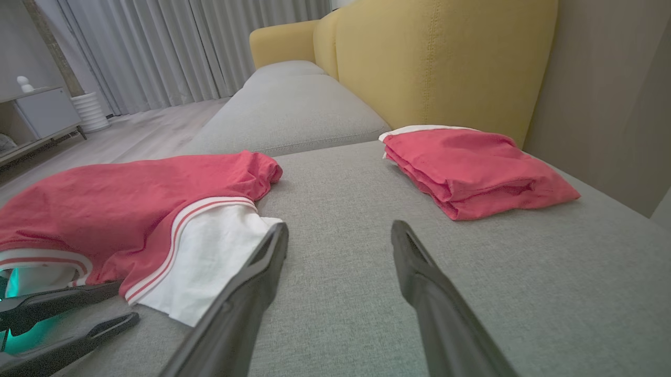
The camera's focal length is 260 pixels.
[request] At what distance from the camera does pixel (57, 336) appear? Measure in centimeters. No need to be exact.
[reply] 18 centimeters
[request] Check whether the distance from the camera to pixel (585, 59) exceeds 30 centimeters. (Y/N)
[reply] Y
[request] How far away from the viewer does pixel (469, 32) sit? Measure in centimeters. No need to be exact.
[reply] 48 centimeters
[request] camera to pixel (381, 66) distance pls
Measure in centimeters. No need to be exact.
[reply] 73 centimeters
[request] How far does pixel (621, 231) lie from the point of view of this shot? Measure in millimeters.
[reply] 223 millimeters
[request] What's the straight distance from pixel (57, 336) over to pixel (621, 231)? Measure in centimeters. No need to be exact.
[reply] 47 centimeters
